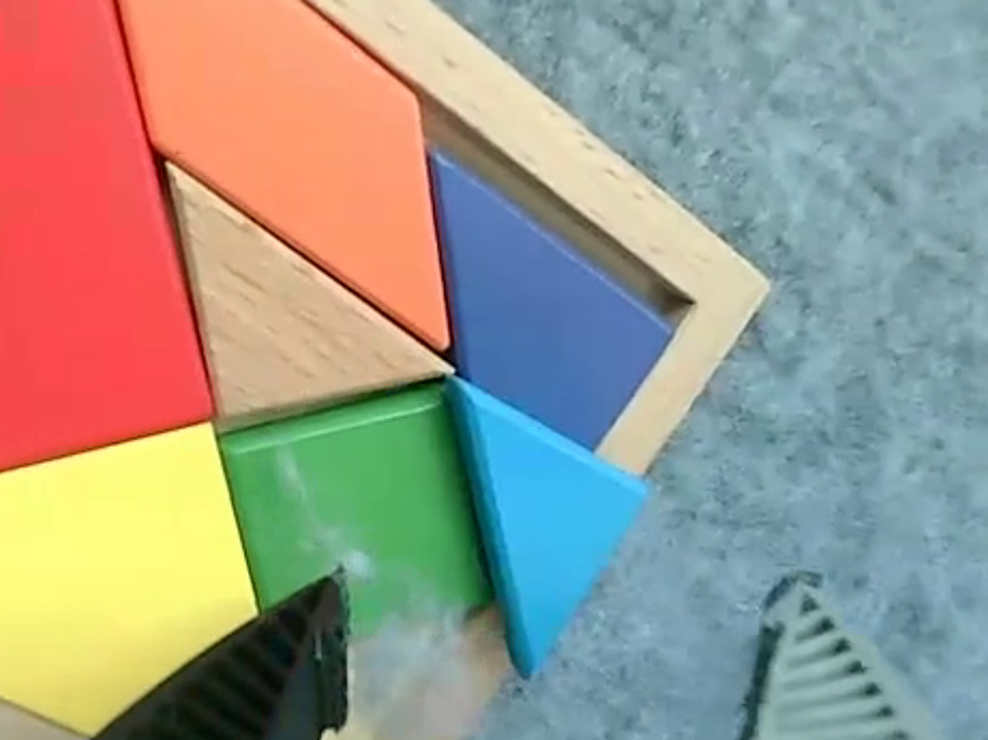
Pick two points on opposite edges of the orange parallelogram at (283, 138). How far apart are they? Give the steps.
Actual size ≈ 2.6 cm
Endpoints: (234, 203), (356, 45)
Apparent size = √((356 - 234)² + (203 - 45)²) = 200 px
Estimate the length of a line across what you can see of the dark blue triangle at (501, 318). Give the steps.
Actual size ≈ 2.4 cm
Endpoints: (461, 376), (560, 236)
Apparent size = √((560 - 461)² + (376 - 236)²) = 171 px
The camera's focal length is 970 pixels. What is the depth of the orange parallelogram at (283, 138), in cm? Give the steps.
Depth = focal length · actual size / apparent size = 970 · 2.6 / 200 = 12.6 cm
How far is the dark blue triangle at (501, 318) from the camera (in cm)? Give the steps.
Depth = focal length · actual size / apparent size = 970 · 2.4 / 171 = 13.6 cm
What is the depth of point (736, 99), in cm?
15.0
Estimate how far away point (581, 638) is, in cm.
16.7
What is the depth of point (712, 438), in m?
0.163
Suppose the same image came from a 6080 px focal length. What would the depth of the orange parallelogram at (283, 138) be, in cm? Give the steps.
Depth = focal length · actual size / apparent size = 6080 · 2.6 / 200 = 79.0 cm
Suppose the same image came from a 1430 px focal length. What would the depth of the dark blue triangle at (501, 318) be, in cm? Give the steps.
Depth = focal length · actual size / apparent size = 1430 · 2.4 / 171 = 20.1 cm
